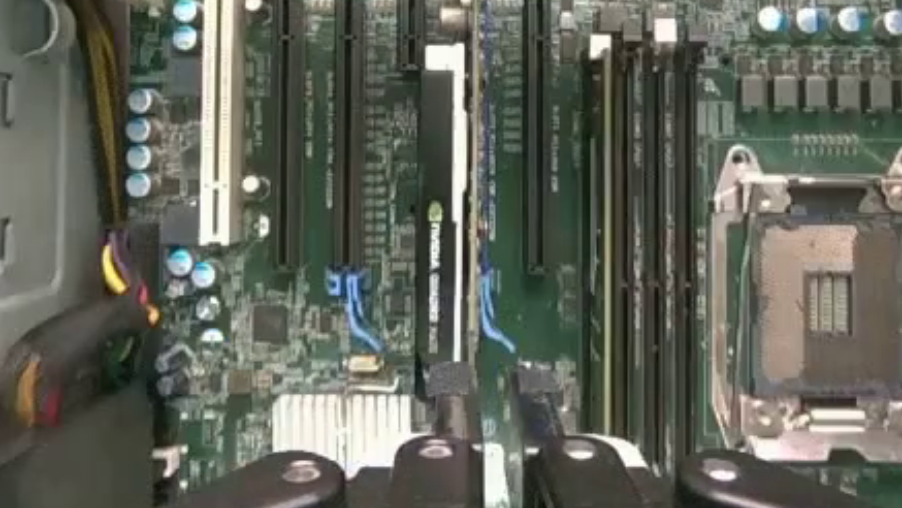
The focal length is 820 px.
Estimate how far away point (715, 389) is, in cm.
26.2
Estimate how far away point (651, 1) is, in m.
0.27
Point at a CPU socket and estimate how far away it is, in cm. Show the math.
Location: (824, 269)
Endpoints: (827, 176), (827, 457)
Apparent span = 457 − 176 = 281 px
Actual span ≈ 8.8 cm
Distance from the camera = focal length × actual span ÷ apparent span = 820 × 8.8 ÷ 281 = 25.7 cm
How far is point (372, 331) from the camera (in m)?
0.26
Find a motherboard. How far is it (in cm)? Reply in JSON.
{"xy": [591, 129], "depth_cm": 26.3}
